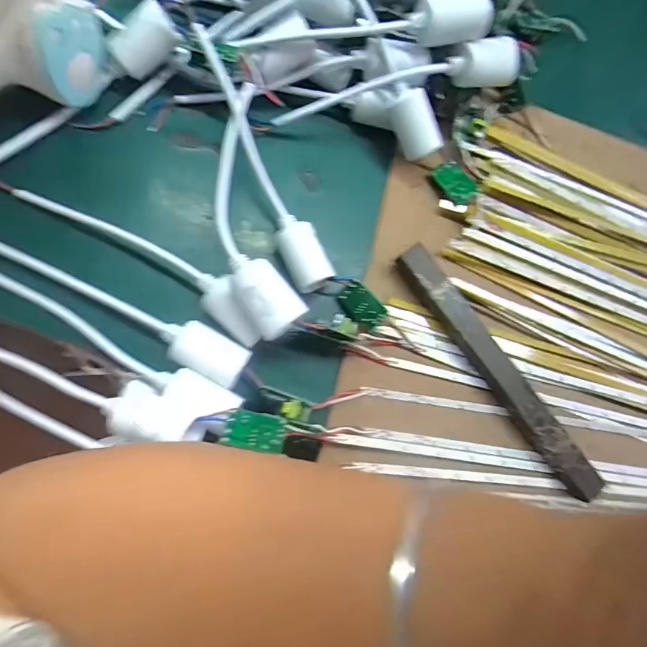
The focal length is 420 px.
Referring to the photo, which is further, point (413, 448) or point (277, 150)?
point (277, 150)

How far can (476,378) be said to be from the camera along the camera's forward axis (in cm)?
30.3

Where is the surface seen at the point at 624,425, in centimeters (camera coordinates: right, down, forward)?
(22.1, 7.5, 30.6)

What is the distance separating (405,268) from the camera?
0.981ft

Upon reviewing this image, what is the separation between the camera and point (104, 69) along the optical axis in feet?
0.948

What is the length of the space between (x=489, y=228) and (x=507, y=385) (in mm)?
117

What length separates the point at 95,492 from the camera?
14.6cm

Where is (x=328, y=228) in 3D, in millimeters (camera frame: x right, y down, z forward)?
(4, -71, 313)

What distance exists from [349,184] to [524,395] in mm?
202

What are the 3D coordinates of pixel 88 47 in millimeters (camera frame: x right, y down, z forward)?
(-150, -176, 266)

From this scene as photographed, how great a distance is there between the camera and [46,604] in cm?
12.5

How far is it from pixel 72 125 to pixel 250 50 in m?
0.133

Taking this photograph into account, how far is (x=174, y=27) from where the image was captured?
0.935 ft

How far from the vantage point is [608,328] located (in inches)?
12.93

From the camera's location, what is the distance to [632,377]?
0.314 meters

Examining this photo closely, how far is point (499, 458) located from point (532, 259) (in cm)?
15.4

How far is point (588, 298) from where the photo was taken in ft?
1.078

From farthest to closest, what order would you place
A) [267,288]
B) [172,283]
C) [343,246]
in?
[343,246], [172,283], [267,288]

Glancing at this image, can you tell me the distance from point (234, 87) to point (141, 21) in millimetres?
72

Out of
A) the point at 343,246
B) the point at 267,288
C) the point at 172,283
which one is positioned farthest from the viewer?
the point at 343,246

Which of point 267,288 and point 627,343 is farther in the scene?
point 627,343

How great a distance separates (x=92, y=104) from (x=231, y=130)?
0.100 metres
